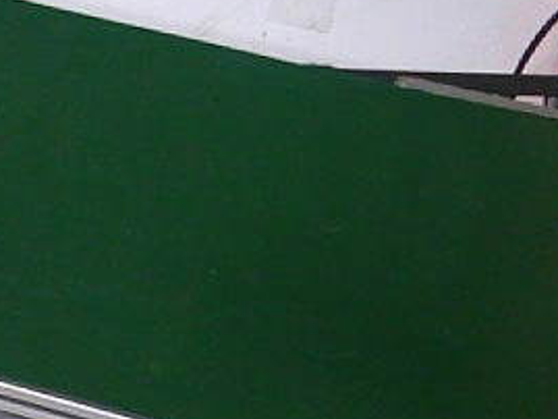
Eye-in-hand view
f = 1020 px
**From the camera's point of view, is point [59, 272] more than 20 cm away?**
yep

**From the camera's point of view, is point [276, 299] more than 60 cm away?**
nope

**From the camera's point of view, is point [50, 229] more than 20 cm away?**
yep

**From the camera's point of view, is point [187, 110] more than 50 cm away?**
nope

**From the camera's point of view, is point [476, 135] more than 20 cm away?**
yep

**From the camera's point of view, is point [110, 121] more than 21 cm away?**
yep

